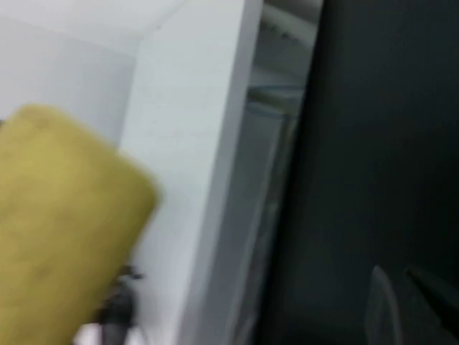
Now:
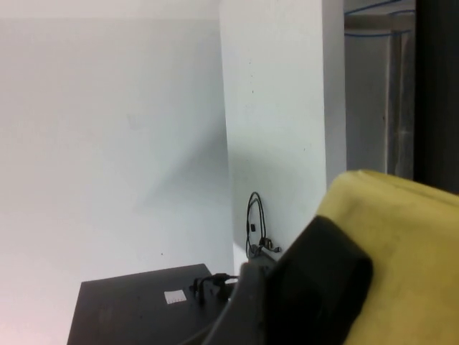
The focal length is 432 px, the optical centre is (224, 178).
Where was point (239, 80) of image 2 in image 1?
[143, 112]
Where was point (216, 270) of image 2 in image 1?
hidden
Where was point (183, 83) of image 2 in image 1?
[86, 104]
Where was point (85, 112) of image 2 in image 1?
out of view
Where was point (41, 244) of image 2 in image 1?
out of view
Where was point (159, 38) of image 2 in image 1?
[73, 55]
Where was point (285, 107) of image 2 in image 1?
[183, 140]
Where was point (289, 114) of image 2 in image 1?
[184, 146]
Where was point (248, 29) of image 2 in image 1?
[164, 67]
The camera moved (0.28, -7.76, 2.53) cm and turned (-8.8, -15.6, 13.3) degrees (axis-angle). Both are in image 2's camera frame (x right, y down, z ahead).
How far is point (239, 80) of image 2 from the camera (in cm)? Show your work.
In image 1: (143, 112)
Lens distortion: small
Without the rotation = (143, 112) rotated by (8.8, 15.6, -13.3) degrees = (239, 51)
Disparity in y = 51 - 80 = -29 px
Pixels from centre = 51 - 178 = -127 px
Depth = (focal length * move down - pixels from centre * move ahead) / disparity = (432 * (-7.76) - (-127) * 2.53) / (-29) = (-3352.32 - (-321.31)) / (-29) = -3031.01 / (-29) = 104.5 cm
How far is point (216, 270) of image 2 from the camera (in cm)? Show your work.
In image 1: hidden, so can't triangulate
Depth by eye: about 142.2 cm
